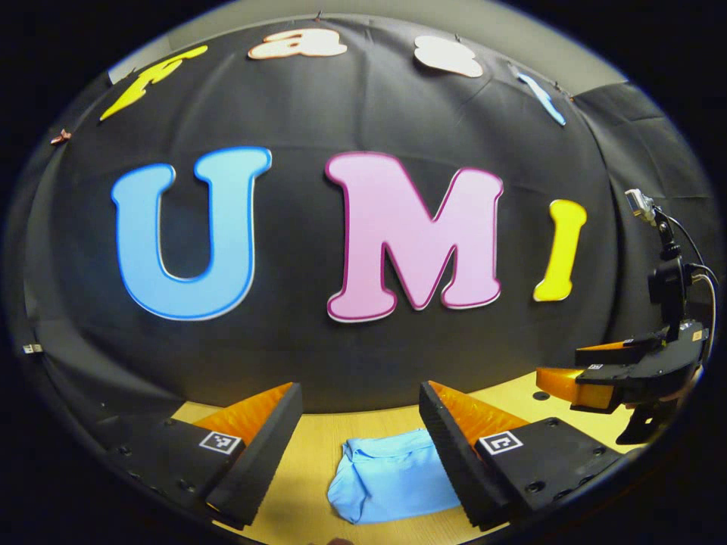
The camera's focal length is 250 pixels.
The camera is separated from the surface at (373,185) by 0.373 m.
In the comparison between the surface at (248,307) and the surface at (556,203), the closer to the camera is the surface at (248,307).
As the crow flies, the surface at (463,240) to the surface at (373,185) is 0.197 m.
